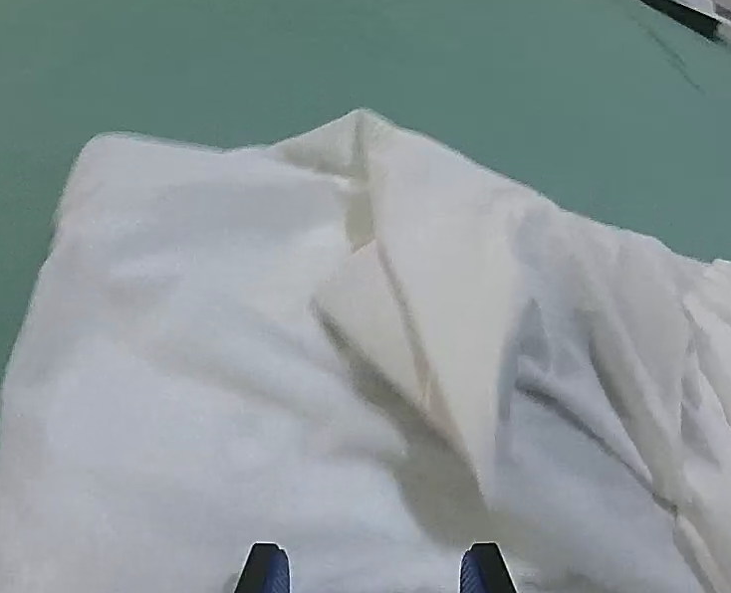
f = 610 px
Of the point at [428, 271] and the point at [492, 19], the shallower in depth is the point at [428, 271].
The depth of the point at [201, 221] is 7.3 inches.
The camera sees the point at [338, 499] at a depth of 5.9 inches.
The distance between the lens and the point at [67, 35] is 10.9 inches.
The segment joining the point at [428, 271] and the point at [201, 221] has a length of 2.8 inches.
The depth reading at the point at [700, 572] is 6.7 inches.
